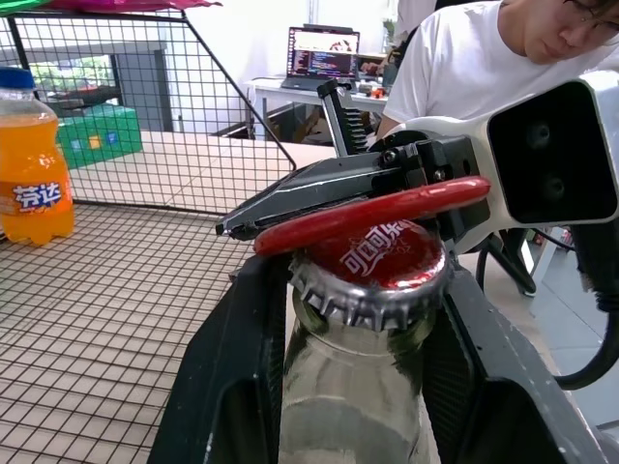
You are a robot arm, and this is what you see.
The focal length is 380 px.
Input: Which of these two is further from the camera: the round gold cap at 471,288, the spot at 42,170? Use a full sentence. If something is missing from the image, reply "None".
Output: None
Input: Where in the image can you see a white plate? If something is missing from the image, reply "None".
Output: None
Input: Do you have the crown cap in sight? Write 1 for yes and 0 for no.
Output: 1
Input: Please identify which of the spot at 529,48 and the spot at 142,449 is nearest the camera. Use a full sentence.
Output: In the depth comparison of the spot at 529,48 and the spot at 142,449, the closer one is the spot at 142,449.
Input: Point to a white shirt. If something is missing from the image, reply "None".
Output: 463,68
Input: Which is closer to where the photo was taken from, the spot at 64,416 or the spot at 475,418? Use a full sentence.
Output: Between the spot at 64,416 and the spot at 475,418, the lens is nearest to the spot at 475,418.
